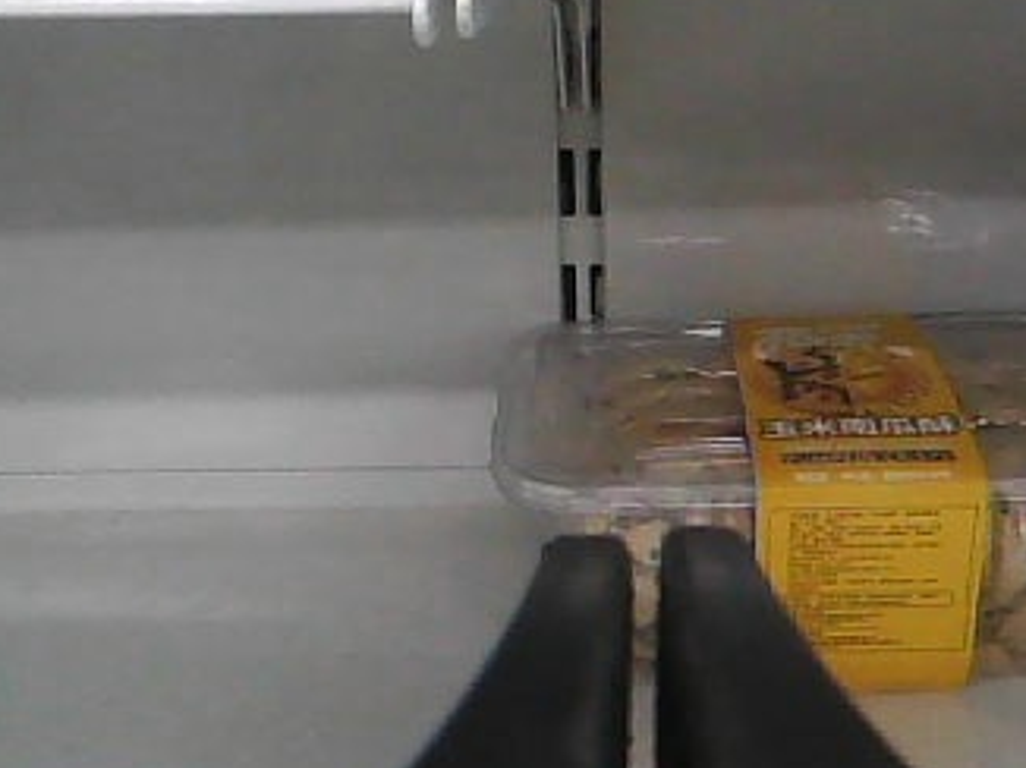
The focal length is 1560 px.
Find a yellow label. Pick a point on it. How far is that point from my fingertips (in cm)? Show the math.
Where the fingertips would meet: pixel (637, 648), depth ≈ 12.0 cm
Yellow label: pixel (857, 492), depth ≈ 49.5 cm
Ahead = object depth - fingertip depth = 49.5 - 12.0 = 37.5 cm
Right of the fingertips ≈ 7.0 cm
Down from the fingertips ≈ 4.4 cm
Distance = √(ahead² + right² + down²) = √(37.5² + 7.0² + 4.4²) = 38.4 cm
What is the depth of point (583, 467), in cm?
51.8
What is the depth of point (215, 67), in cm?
63.0
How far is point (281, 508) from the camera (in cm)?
68.0
